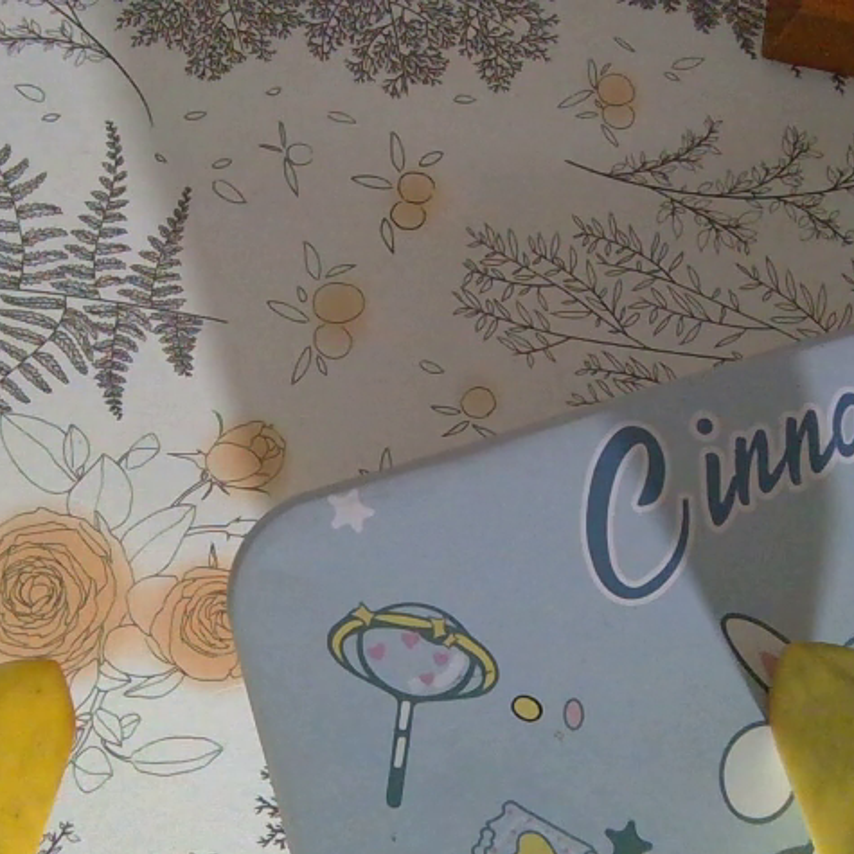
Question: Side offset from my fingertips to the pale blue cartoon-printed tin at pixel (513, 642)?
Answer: Best guess: 1.2 cm to the right.

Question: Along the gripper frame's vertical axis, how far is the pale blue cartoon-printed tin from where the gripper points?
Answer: 0.8 cm up in the tool frame.

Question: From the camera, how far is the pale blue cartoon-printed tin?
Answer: The camera is 9.0 cm from the pale blue cartoon-printed tin.

